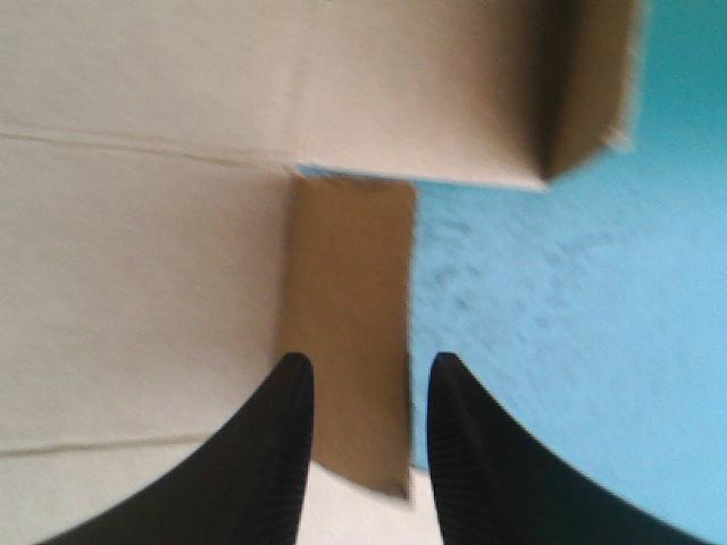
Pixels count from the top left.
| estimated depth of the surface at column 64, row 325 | 17.7 centimetres |
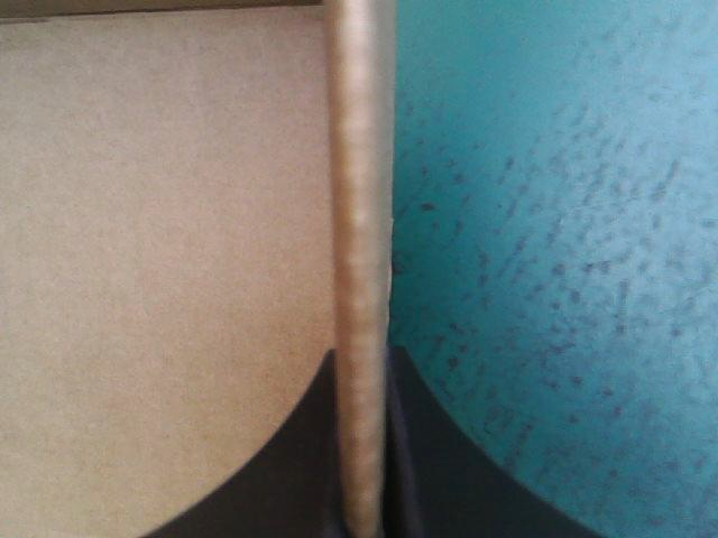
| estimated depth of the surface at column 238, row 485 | 7.0 centimetres |
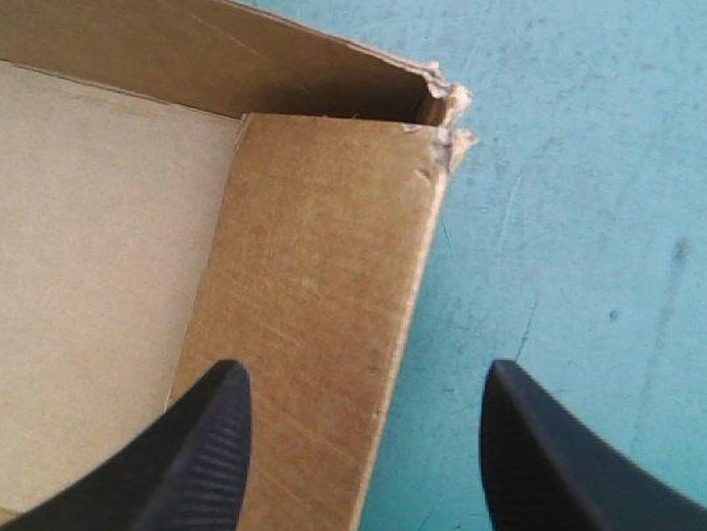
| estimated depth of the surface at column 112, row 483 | 8.0 centimetres |
